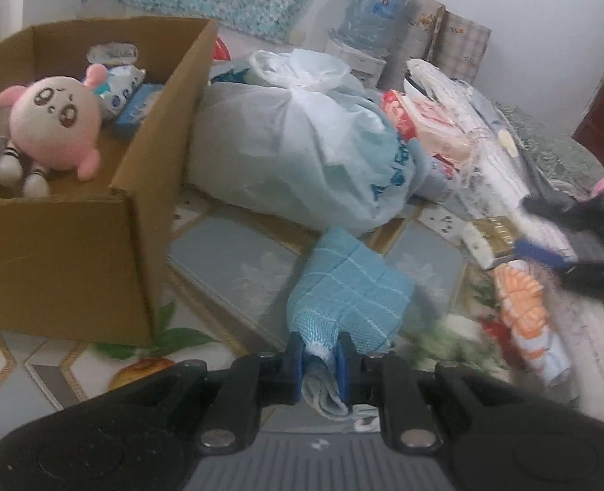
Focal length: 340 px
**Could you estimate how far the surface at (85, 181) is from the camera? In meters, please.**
about 0.257 m

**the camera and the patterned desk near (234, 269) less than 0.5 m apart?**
yes

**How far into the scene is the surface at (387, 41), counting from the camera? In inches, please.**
about 56.9 in

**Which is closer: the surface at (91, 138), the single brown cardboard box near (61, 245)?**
the single brown cardboard box near (61, 245)

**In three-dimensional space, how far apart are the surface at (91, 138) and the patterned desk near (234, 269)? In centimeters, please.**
about 17.9 cm

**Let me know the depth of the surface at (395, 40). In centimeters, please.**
about 146.7 cm

